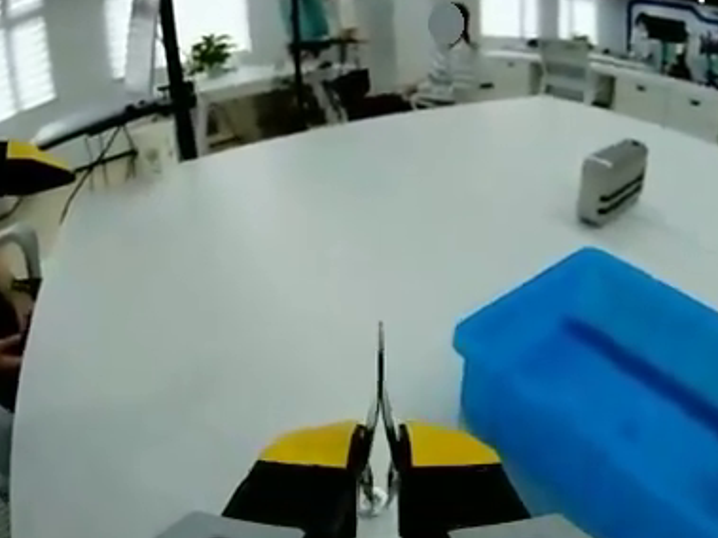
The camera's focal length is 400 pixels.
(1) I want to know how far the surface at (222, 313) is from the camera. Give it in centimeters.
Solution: The surface at (222, 313) sits about 28 centimeters away.
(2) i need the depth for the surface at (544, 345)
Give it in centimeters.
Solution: Around 22 centimeters.
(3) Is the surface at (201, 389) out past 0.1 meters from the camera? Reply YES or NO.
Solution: YES
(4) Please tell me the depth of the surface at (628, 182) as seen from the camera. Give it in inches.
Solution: The surface at (628, 182) sits about 13 inches away.
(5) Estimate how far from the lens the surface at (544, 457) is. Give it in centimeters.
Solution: Depth: 14 centimeters.
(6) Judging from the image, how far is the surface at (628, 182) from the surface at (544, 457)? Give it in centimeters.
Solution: Straight line: 32 centimeters.
